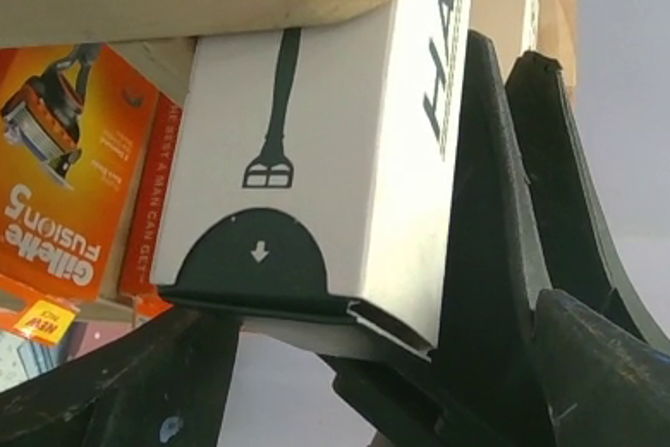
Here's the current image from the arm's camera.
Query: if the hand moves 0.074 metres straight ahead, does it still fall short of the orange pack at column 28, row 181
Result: yes
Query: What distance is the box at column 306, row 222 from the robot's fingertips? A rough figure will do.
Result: 0.06 metres
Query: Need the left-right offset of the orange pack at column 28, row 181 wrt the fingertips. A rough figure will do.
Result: 0.17 metres left
